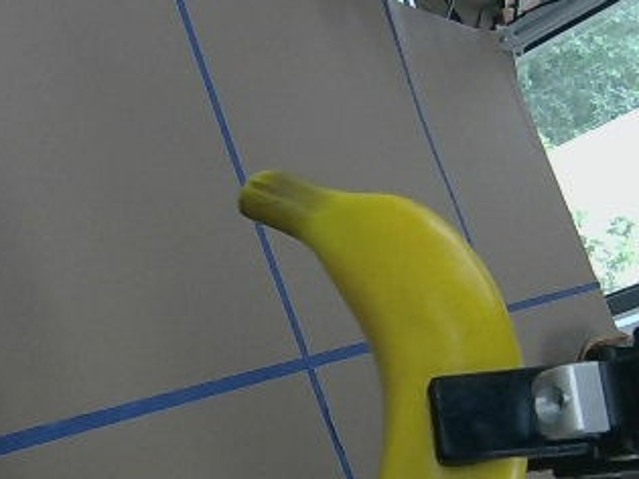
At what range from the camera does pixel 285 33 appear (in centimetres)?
92.4

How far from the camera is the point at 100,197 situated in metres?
0.61

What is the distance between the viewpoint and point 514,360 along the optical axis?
264 millimetres

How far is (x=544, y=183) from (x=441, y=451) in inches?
47.45

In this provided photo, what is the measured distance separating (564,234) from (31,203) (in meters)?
0.97

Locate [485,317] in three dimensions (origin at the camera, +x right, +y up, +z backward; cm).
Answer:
(4.6, -2.2, -26.5)

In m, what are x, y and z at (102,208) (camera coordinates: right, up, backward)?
(-0.142, 0.021, -0.613)

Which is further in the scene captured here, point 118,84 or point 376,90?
point 376,90

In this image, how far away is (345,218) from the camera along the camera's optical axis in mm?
282

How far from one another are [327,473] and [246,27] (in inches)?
16.04

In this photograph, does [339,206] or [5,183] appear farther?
[5,183]

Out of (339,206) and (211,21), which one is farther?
(211,21)

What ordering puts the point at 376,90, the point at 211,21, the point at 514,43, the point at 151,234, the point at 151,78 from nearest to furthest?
the point at 151,234, the point at 151,78, the point at 211,21, the point at 376,90, the point at 514,43

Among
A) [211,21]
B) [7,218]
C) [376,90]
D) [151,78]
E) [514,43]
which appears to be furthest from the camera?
[514,43]

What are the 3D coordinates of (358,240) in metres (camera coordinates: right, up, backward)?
(0.011, 0.000, -0.277)

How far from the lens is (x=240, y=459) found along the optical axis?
0.62m

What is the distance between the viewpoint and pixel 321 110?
0.92 meters

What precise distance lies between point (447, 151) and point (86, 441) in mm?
711

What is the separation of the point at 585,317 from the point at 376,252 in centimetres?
110.6

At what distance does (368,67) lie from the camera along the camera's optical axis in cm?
104.7

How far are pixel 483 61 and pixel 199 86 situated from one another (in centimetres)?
70.3

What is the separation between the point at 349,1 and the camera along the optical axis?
1.08 m

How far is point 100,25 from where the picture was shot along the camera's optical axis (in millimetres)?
689
